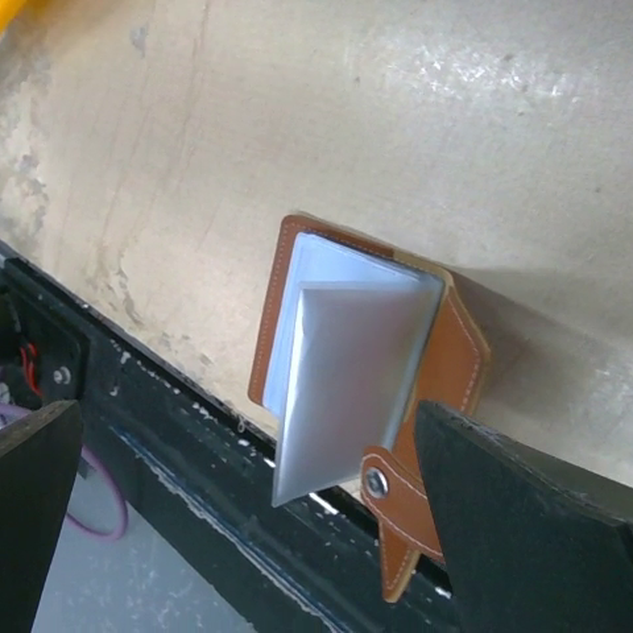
How far left or right should I steer the arm to line up with the card holder near 455,352?
Answer:
Around 8.0 cm to the right.
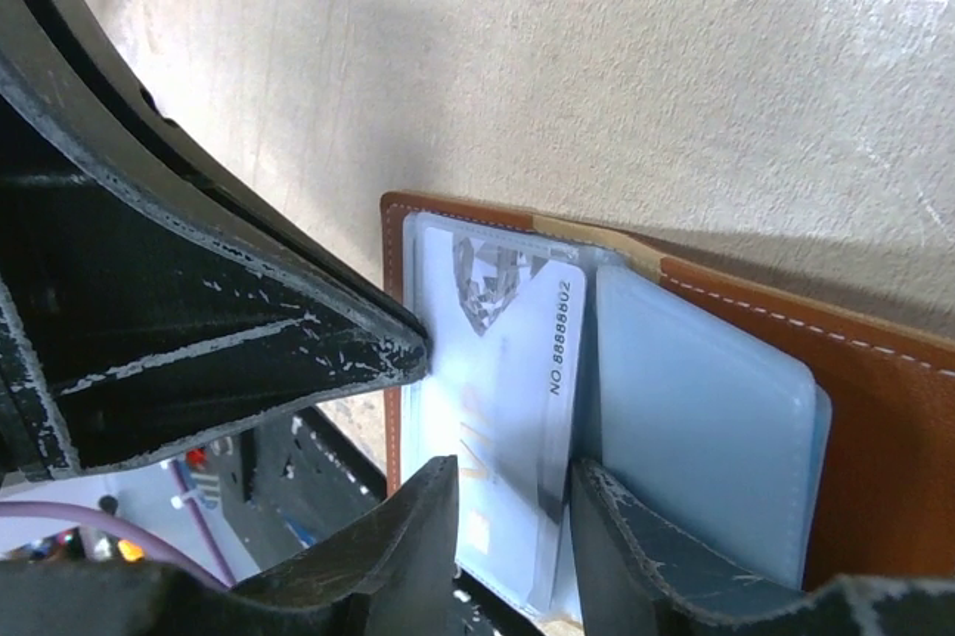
How far left or right should I steer the arm to line up with the white credit card near 492,279?
Answer:
Around 0.4 cm to the left.
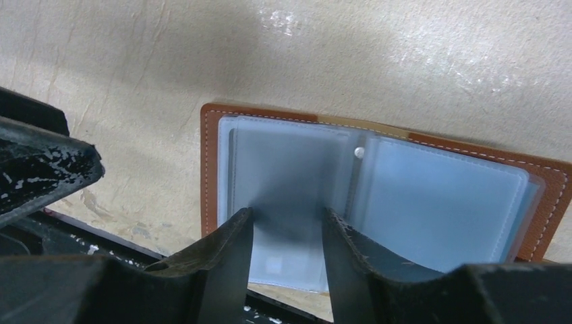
How far left or right should I steer the arm to line up with the card holder near 438,202?
Answer:
Around 6.7 cm to the right.
